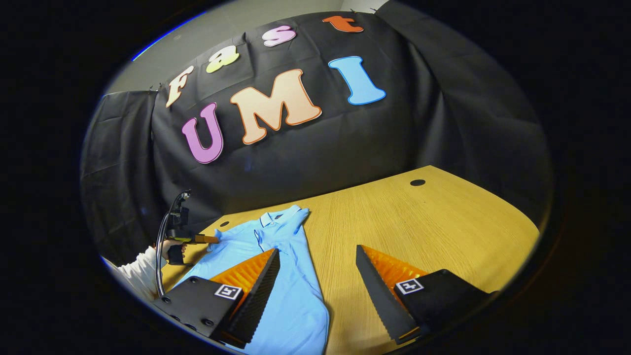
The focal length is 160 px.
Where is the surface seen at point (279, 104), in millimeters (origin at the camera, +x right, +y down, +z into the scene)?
(-152, -363, 570)

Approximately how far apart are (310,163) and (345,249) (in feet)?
1.384

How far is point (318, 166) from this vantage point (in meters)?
0.627

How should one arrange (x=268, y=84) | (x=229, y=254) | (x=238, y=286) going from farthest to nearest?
(x=268, y=84)
(x=229, y=254)
(x=238, y=286)

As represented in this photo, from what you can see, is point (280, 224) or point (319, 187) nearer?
point (280, 224)

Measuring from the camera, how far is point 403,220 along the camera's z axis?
0.310 metres

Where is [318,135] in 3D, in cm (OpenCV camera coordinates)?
(1.1, -20.5, 58.8)

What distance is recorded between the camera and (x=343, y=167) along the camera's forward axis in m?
0.619

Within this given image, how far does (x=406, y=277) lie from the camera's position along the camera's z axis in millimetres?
76

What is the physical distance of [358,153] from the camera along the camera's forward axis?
1.950 feet

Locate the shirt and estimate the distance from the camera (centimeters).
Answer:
(291, 281), 23.4 centimeters

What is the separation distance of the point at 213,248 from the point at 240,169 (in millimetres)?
405

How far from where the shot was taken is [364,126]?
1.841 feet

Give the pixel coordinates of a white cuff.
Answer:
(140, 271)

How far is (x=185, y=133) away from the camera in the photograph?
1.978 ft

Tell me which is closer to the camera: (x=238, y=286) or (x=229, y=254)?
(x=238, y=286)

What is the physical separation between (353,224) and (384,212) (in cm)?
8.9

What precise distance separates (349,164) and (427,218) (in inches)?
15.47

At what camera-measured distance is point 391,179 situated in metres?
0.576
